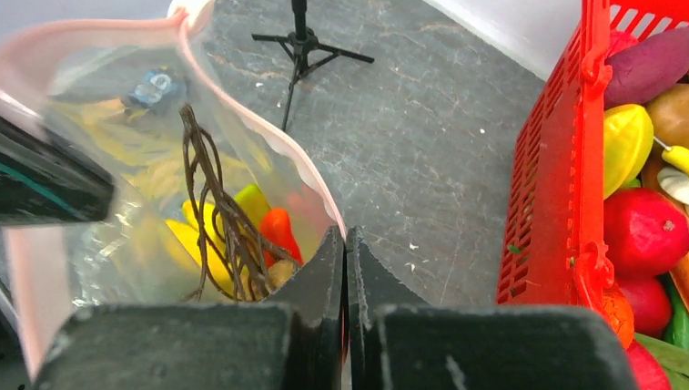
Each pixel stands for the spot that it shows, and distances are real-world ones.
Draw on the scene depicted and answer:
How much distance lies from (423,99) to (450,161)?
10.6 cm

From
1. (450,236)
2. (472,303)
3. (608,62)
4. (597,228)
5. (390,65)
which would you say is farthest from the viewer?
(390,65)

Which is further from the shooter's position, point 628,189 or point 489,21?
point 489,21

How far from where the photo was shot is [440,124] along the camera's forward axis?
0.55m

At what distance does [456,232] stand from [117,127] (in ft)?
1.33

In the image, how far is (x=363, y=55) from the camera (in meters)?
0.60

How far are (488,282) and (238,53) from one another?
47.0 centimetres

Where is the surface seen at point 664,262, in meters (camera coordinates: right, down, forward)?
(0.247, 0.052, 0.298)

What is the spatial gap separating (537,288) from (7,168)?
33.7 cm

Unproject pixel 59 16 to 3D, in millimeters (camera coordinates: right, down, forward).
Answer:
(-408, -255, 561)

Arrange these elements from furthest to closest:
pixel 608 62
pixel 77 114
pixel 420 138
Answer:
1. pixel 420 138
2. pixel 608 62
3. pixel 77 114

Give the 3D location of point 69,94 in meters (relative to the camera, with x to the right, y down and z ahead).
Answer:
(-0.090, -0.033, 0.128)

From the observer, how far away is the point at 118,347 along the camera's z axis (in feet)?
0.11

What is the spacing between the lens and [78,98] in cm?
13.2

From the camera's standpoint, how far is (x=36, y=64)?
114mm

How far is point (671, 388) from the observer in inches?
10.68

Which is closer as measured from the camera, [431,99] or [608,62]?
[608,62]

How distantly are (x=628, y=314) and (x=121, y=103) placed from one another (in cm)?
29.6

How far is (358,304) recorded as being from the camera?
0.08m

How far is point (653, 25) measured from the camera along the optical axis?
0.36 metres

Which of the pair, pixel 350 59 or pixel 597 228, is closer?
pixel 597 228

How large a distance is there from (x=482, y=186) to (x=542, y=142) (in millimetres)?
118

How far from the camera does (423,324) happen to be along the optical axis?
33 mm
